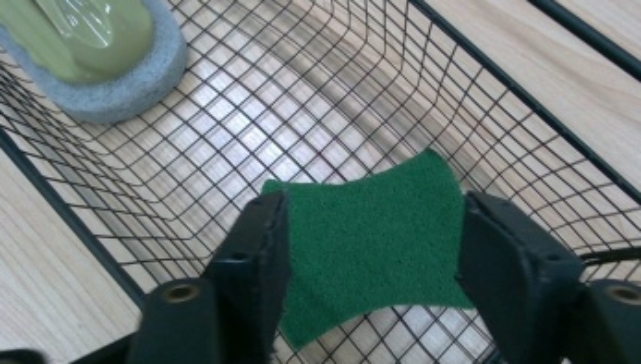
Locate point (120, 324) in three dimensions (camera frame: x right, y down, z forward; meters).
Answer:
(-0.098, 0.070, 0.198)

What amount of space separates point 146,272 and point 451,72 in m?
0.196

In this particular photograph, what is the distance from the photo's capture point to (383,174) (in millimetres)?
186

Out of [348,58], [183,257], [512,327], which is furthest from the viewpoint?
[348,58]

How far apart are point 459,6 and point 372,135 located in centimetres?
9.9

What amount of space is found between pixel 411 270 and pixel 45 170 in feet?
0.648

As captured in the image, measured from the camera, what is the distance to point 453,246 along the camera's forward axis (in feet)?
0.577

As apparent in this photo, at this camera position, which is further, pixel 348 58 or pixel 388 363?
pixel 348 58

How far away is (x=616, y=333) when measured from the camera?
0.055 metres

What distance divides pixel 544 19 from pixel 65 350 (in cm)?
31.6

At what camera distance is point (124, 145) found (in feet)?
0.736

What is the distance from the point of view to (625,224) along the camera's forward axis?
0.202 meters

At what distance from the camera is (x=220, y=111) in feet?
0.750

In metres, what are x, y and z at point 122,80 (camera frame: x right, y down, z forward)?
(-0.101, -0.052, 0.212)

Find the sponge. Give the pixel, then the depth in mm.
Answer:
(80, 37), 197 mm

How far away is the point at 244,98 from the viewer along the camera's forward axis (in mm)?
229

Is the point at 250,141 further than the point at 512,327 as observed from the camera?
Yes

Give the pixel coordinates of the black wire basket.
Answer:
[544, 141]

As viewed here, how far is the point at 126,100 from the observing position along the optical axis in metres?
0.213
